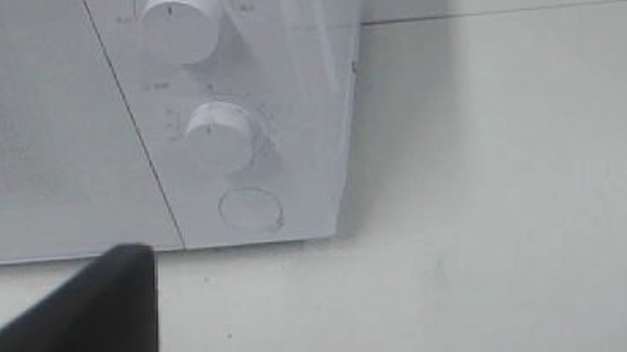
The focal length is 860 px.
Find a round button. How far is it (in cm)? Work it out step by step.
Pixel: (182, 14)
Edge pixels: (146, 4), (218, 40)
Apparent span = sqrt((218 - 146)^2 + (40 - 4)^2) = 80 px
Real span ≈ 3.5 cm
Depth = focal length * real span / apparent span = 860 * 3.5 / 80 = 37.6 cm
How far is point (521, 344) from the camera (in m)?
0.46
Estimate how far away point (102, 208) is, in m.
0.48
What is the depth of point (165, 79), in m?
0.43
